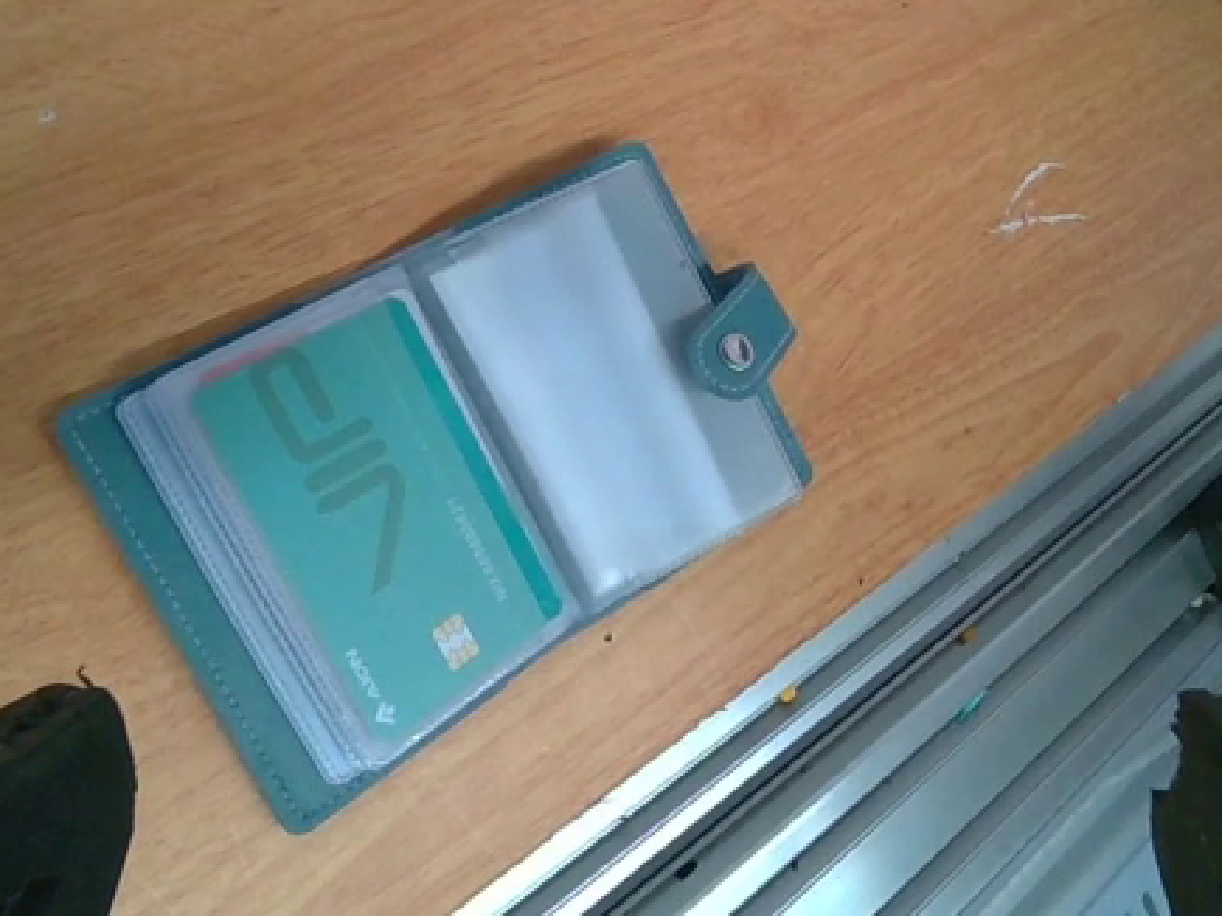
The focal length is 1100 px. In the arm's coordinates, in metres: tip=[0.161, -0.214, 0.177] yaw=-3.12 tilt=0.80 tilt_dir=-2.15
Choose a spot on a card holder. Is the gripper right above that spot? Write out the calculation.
Card holder: pixel (372, 498)
Going straight down, the gripper lands at: (265, 637)
Error right in the image ≈ 0.020 m
Error up in the image ≈ 0.030 m
Image right, in the arm's axes = (cos(yaw), sin(yaw)) = (cos(-3.12), sin(-3.12)) = (-1.000, -0.022)
Image up, in the arm's axes = (-sin(yaw), cos(yaw)) = (0.022, -1.000)
Move = error right * image right + error up * image up = 0.020 * (-1.000, -0.022) + 0.030 * (0.022, -1.000) = (-0.019, -0.030) m
New position = tip + move = (0.161, -0.214) + (-0.019, -0.030) = (0.142, -0.244) m
Length of the move = sqrt((-0.019)^2 + (-0.030)^2) = 0.036 m
Lined up (within 0.02 m)? 0.036 >= 0.02, so no
